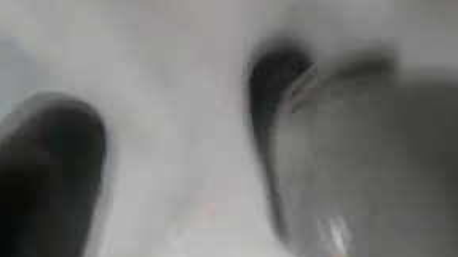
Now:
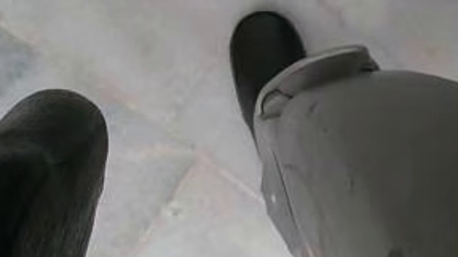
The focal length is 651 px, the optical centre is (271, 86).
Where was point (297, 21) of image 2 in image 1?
[313, 50]
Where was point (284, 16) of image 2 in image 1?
[301, 43]
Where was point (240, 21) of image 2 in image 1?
[255, 45]
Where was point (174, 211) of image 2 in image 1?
[179, 231]
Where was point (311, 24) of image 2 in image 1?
[328, 54]
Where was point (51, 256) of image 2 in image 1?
on the gripper
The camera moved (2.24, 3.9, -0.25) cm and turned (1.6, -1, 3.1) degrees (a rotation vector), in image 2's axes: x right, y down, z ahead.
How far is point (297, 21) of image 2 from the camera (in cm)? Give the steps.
In image 1: (313, 50)
Lens distortion: small
Corrected for the turn = (313, 50) rotated by (-1.6, 1, -3.1) degrees = (323, 66)
Shift in y = 66 - 21 = 45 px
Pixels from centre = 66 - 86 = -20 px
Depth = (focal length · move down - pixels from centre · move ahead) / shift = (651 · 3.9 - (-20) · (-0.25)) / 45 = (2538.9 - 5) / 45 = 2533.9 / 45 = 56.3 cm
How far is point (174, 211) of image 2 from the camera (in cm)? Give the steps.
In image 1: (179, 231)
Lens distortion: small
Corrected for the turn = (179, 231) rotated by (-1.6, 1, -3.1) degrees = (198, 254)
Shift in y = 254 - 211 = 43 px
Pixels from centre = 254 - 86 = 168 px
Depth = (focal length · move down - pixels from centre · move ahead) / shift = (651 · 3.9 - 168 · (-0.25)) / 43 = (2538.9 - (-42)) / 43 = 2580.9 / 43 = 60.0 cm
